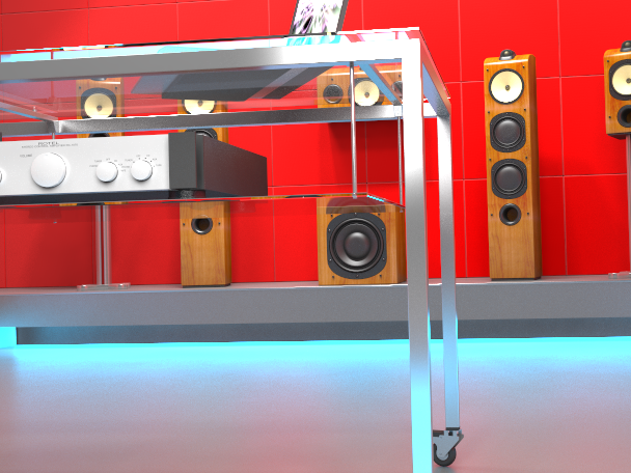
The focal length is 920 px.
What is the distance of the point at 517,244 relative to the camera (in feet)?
13.3

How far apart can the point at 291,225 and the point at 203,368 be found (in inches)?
63.9

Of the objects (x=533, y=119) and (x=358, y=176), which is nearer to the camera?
(x=533, y=119)

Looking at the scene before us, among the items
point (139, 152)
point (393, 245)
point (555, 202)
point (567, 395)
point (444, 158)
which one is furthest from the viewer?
point (555, 202)

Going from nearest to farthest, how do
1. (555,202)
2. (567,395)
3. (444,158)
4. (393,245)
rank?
1. (444,158)
2. (567,395)
3. (393,245)
4. (555,202)

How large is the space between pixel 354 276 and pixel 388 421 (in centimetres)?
198

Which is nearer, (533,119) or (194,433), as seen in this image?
(194,433)

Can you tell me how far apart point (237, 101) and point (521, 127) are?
2.58 metres

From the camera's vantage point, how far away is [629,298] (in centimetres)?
370

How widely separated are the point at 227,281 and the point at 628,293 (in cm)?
185

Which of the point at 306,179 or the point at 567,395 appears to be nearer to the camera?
the point at 567,395

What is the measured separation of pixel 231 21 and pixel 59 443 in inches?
128

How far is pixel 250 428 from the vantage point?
2147 mm

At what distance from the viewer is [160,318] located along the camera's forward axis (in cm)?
414

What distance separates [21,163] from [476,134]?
11.6 feet

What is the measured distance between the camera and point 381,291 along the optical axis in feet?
12.9

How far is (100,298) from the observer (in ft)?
13.8

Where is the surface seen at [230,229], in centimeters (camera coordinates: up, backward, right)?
(4, -490, -44)

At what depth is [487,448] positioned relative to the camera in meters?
1.83

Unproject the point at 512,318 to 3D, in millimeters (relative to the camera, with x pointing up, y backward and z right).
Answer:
(-346, -3803, 822)

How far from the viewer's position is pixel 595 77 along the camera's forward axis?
4494 mm

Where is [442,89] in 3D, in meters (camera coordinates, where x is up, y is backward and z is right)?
(0.24, -1.52, 0.21)

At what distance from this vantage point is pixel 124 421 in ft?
7.59
